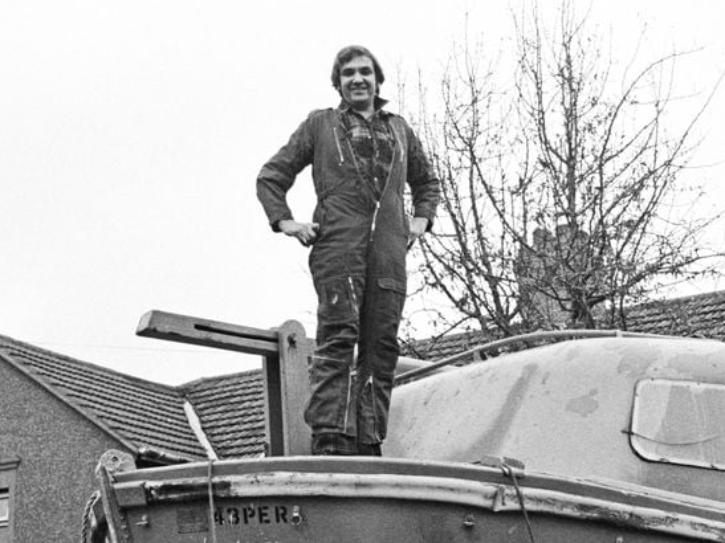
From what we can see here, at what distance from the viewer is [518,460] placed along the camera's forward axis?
8398 millimetres

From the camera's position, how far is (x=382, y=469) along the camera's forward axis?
766 centimetres

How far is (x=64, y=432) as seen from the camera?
75.6ft

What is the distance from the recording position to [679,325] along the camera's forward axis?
19391mm

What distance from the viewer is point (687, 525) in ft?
26.3

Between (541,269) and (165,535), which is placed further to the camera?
(541,269)

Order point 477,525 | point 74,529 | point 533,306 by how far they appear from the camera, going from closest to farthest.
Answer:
point 477,525, point 533,306, point 74,529

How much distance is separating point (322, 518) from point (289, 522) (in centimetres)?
15

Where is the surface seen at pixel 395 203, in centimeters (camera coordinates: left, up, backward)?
(-16, 33, -880)

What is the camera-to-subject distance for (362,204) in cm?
868

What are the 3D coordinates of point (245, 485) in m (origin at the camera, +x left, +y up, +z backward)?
(0.49, -0.90, -7.76)

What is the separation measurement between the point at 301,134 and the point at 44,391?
49.4 ft

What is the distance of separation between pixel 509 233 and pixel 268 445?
33.7ft

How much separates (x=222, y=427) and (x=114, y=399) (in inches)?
61.5

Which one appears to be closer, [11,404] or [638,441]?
[638,441]

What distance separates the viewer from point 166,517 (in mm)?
8041

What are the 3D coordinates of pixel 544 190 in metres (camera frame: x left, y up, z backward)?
(-1.90, 0.85, -19.12)

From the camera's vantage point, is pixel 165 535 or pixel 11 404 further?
pixel 11 404

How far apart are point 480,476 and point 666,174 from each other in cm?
1201

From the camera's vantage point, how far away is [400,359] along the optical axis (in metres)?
10.5

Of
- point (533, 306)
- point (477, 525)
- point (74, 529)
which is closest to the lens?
point (477, 525)

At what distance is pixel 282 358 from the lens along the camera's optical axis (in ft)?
29.6

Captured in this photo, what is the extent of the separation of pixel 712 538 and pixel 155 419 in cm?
1712
